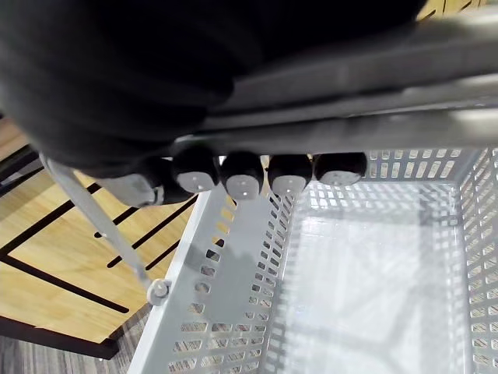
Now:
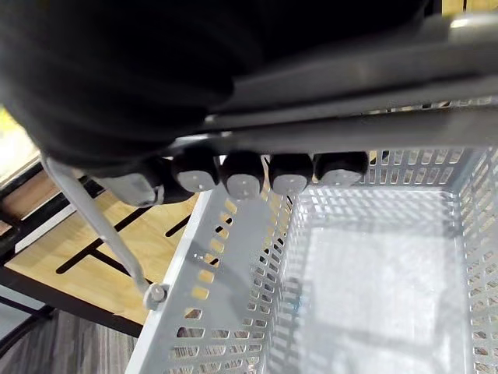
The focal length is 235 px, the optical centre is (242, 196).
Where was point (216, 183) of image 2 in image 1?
on the gripper
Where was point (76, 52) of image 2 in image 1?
on the gripper
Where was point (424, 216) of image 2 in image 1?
[347, 203]
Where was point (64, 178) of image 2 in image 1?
on the gripper
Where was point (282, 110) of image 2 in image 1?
on the gripper
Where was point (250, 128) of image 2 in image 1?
on the gripper
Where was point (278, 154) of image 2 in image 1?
on the gripper
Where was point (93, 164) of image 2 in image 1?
on the gripper
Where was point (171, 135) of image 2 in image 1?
on the gripper
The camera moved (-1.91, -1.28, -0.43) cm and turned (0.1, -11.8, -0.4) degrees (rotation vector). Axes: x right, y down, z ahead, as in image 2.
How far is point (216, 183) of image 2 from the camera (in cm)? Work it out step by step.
Same point in image 1: it moves with the camera, so can't triangulate
Depth by eye ≈ 9.0 cm
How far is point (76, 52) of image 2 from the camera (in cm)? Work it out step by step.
Same point in image 1: it moves with the camera, so can't triangulate
Depth by eye ≈ 4.2 cm
